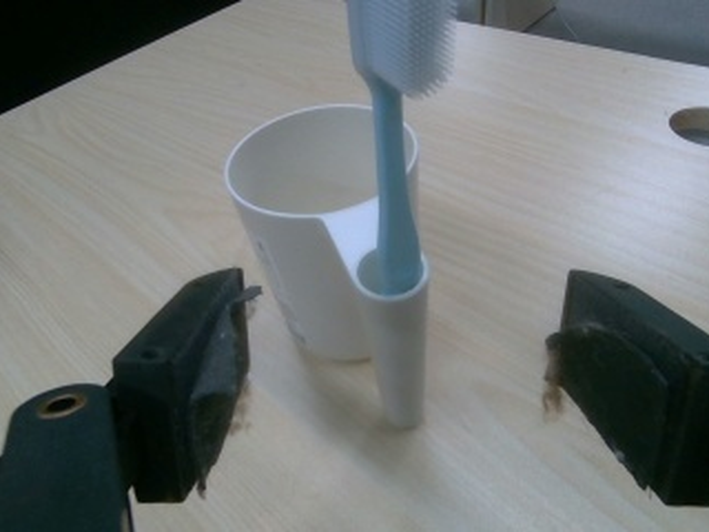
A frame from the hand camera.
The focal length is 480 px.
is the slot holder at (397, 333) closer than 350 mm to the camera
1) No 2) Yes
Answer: 2)
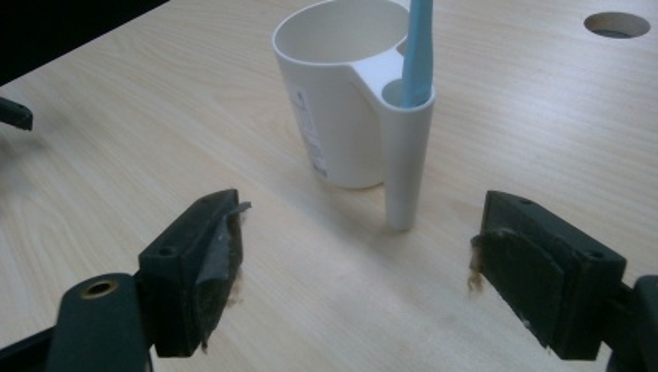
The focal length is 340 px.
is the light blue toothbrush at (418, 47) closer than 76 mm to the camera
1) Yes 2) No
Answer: 2)
